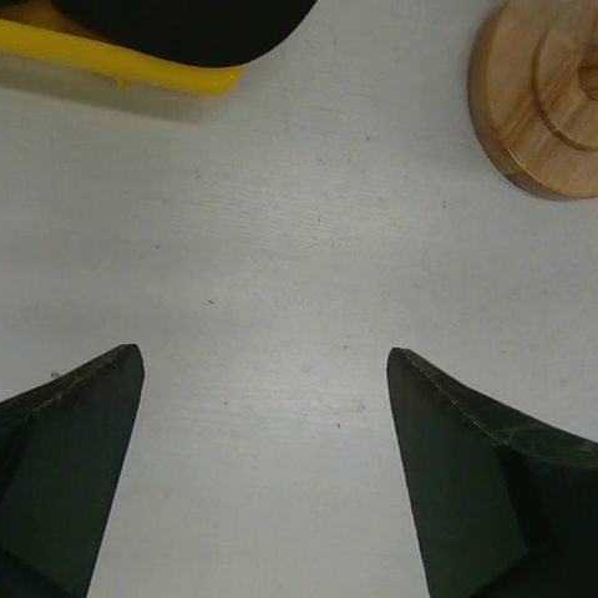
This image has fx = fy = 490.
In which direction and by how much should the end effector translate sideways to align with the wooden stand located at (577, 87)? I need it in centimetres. 19.4cm right
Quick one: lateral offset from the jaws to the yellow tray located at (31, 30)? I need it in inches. 4.4in left
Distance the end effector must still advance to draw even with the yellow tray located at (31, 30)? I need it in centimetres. around 15.6cm
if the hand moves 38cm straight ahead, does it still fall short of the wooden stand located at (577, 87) nope
